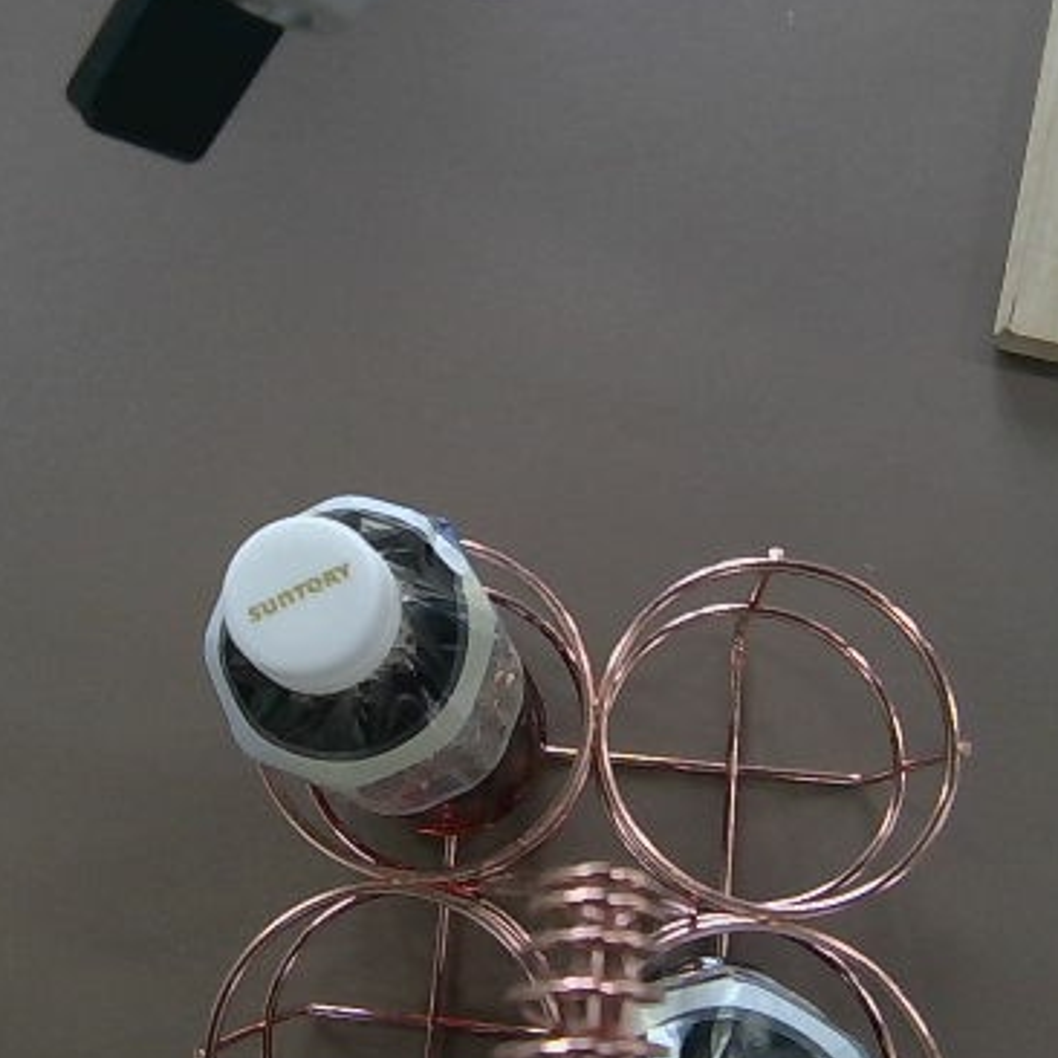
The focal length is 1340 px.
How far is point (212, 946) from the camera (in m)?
0.441
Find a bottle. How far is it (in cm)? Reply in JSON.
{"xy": [368, 672], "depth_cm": 28.3}
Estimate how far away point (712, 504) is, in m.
0.454
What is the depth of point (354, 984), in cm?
43.4
